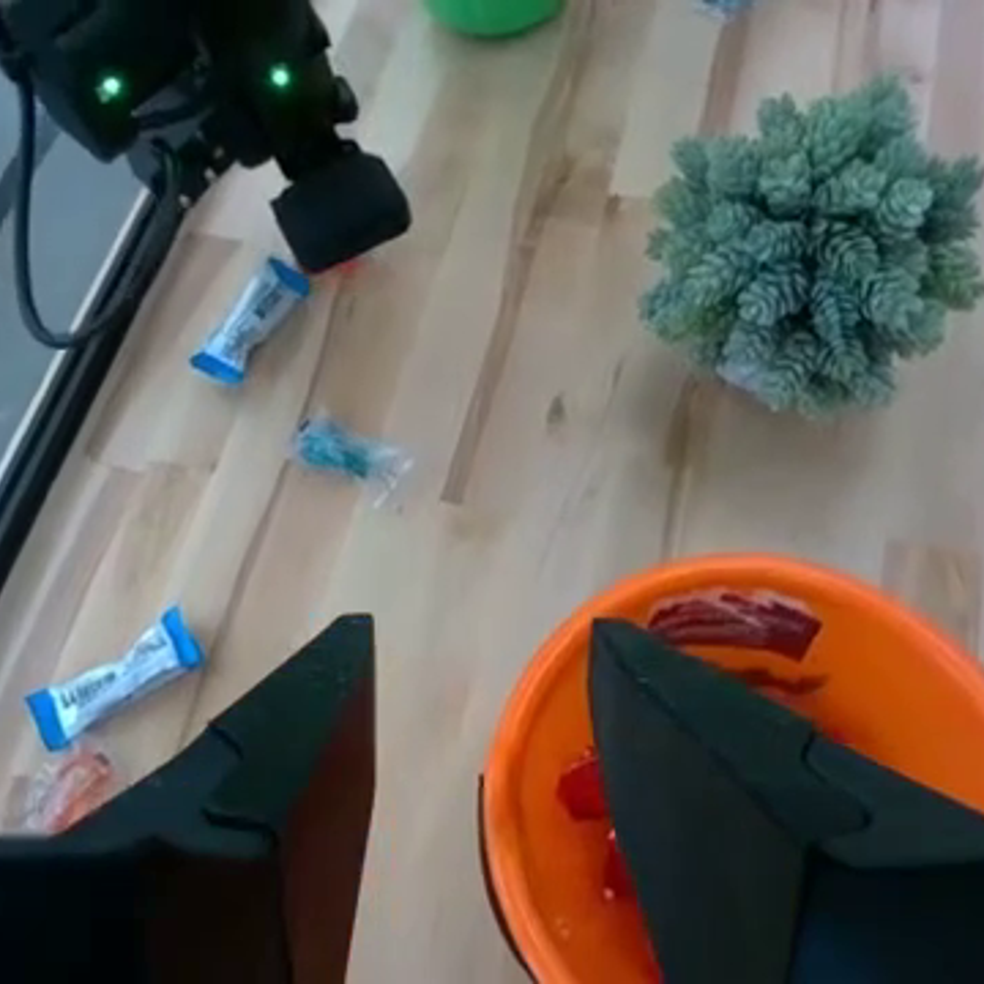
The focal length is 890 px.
[INFO] gap fingertips the orange bowl at x=917, y=695: 0.248m
